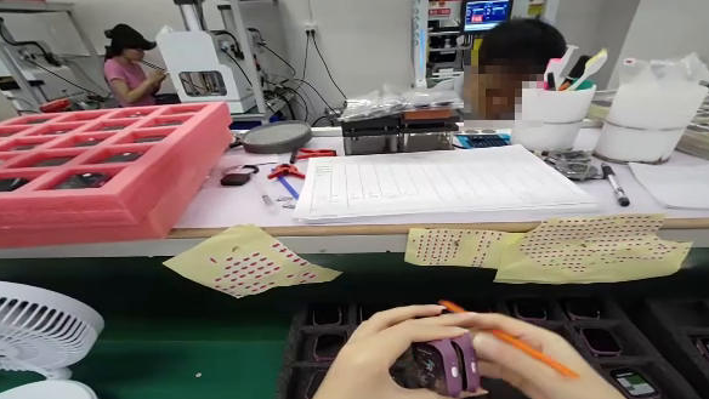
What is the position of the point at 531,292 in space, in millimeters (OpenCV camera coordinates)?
(259, 181, 538)

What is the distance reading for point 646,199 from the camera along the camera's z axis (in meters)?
0.388

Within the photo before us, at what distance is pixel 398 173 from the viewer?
19.10 inches

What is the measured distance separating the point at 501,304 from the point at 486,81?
0.782m

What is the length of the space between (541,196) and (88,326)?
1.705 ft

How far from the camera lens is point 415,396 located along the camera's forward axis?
0.751ft

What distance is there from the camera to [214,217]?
409mm

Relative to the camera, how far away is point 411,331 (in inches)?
9.35

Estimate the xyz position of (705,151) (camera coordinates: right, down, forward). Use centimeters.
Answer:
(46.1, -8.2, 51.3)

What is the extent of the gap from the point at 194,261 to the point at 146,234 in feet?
0.246

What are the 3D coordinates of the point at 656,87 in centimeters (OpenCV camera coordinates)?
(34.1, -16.4, 45.7)

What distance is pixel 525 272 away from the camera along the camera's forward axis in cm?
40.0

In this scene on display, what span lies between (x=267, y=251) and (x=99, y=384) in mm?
328

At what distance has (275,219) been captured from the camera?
0.401 meters

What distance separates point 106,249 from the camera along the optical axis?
16.77 inches

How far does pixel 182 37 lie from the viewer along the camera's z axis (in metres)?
2.239

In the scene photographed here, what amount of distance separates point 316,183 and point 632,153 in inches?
15.46
